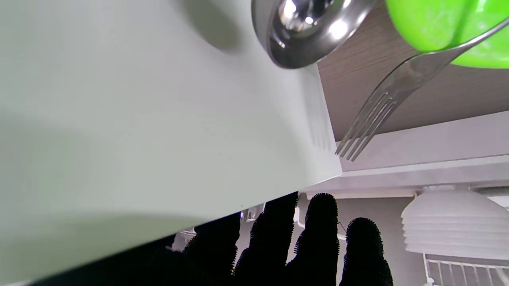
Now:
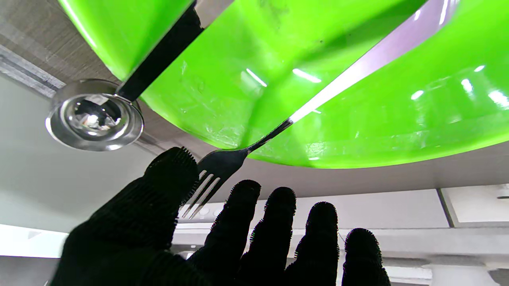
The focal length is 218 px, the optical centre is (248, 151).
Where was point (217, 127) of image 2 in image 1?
[435, 14]
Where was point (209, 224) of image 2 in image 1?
[282, 173]
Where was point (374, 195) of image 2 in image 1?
[495, 117]
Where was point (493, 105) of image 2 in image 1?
out of view
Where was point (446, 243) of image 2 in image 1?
out of view
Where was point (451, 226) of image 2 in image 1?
out of view
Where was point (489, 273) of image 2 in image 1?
out of view
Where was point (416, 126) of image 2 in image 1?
out of view
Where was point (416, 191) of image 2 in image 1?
out of view
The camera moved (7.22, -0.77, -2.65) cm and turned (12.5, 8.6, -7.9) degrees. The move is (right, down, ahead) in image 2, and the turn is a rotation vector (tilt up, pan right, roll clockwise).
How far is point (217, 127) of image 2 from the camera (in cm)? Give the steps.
Match in image 1: (435, 14)
Lens distortion: small
With the camera's turn undone = (435, 14) rotated by (-12.5, -8.6, 7.9) degrees = (382, 102)
Shift in x = 382 - 217 = 165 px
Pixels from centre = 382 - 248 = 134 px
Depth = (focal length × move right - pixels from centre × move ahead) / shift = (218 × 7.22 - 134 × (-2.65)) / 165 = (1573.96 - (-355.1)) / 165 = 1929.06 / 165 = 11.7 cm
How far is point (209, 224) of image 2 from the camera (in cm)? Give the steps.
Match in image 1: (282, 173)
Lens distortion: small
With the camera's turn undone = (282, 173) rotated by (-12.5, -8.6, 7.9) degrees = (243, 225)
Shift in x = 243 - 209 = 34 px
Pixels from centre = 243 - 248 = -5 px
Depth = (focal length × move right - pixels from centre × move ahead) / shift = (218 × 7.22 - (-5) × (-2.65)) / 34 = (1573.96 - 13.25) / 34 = 1560.71 / 34 = 45.9 cm
